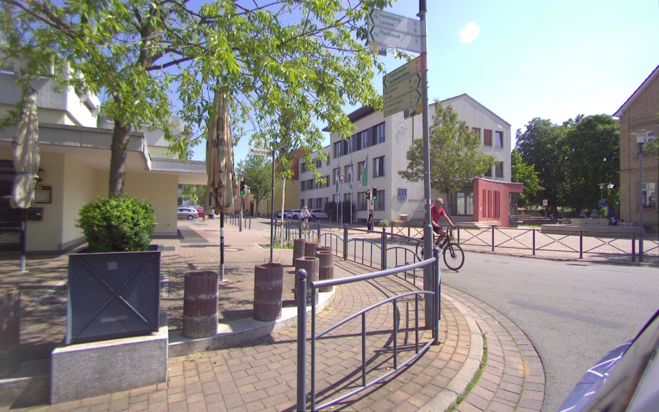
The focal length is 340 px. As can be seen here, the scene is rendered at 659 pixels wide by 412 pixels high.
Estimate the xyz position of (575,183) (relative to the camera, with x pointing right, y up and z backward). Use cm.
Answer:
(3420, 244, -4652)

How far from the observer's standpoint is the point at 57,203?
969 centimetres

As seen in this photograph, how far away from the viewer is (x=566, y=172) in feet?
165

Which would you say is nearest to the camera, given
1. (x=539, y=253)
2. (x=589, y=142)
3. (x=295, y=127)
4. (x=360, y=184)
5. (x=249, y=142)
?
(x=295, y=127)

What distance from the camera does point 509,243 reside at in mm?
17240

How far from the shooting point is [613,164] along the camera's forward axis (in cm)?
3977

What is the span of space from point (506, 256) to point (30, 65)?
1359cm

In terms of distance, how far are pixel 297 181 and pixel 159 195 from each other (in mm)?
50316

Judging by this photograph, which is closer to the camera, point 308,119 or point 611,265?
point 308,119

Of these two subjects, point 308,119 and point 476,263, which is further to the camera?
point 476,263

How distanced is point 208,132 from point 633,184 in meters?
35.6

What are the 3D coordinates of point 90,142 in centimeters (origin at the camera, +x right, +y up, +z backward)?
(-572, 139, -829)

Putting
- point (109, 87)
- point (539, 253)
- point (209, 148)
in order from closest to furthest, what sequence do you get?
point (109, 87) < point (209, 148) < point (539, 253)

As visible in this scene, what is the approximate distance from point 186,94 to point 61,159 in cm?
926

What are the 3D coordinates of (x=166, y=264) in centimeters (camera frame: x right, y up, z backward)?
(-363, -137, -782)

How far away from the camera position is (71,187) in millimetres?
10590

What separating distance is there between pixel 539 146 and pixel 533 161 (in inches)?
85.9

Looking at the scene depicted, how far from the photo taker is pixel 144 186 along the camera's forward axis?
14.8 metres

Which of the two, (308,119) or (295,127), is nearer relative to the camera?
(308,119)

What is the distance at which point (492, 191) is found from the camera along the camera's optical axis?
1295 inches

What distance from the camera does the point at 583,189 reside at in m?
43.9

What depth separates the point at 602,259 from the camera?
1234 centimetres

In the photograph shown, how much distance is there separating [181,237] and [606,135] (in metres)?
48.4
